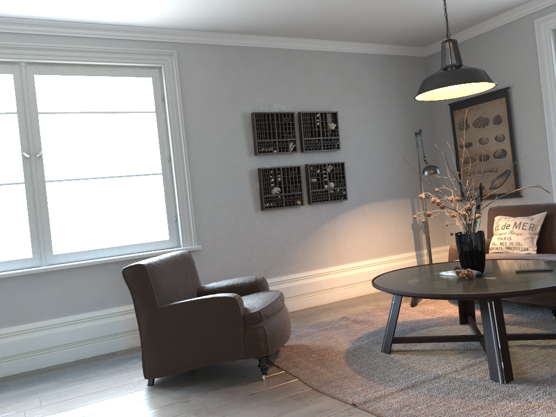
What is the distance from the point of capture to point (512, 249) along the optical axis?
4.47m

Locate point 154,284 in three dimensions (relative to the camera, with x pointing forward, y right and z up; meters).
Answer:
(3.28, -0.78, -0.48)

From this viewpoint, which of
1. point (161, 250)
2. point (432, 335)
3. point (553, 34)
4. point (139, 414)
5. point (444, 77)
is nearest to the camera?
point (139, 414)

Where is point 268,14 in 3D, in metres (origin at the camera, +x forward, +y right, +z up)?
(4.51, -0.08, 1.71)

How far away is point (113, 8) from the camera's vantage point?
158 inches

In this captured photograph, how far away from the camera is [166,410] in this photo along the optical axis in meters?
2.86

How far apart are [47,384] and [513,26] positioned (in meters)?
5.27

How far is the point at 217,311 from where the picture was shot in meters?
3.16

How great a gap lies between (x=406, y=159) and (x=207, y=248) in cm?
265

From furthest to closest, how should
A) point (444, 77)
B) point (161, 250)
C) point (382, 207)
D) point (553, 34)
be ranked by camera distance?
point (382, 207) > point (553, 34) > point (161, 250) > point (444, 77)

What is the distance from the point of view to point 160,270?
11.1ft

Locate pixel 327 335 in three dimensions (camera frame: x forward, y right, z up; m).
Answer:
(3.96, 0.38, -0.97)

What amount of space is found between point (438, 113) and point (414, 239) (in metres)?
1.54

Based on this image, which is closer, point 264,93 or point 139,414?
point 139,414

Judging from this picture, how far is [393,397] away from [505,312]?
1915mm

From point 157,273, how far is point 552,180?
385cm

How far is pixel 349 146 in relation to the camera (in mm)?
5617

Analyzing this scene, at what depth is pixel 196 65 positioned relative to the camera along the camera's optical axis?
479 centimetres

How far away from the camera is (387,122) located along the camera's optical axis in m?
5.89

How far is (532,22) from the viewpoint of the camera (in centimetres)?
503

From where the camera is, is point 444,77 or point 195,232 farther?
point 195,232

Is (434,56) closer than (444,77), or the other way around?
(444,77)

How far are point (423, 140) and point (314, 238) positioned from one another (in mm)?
1934
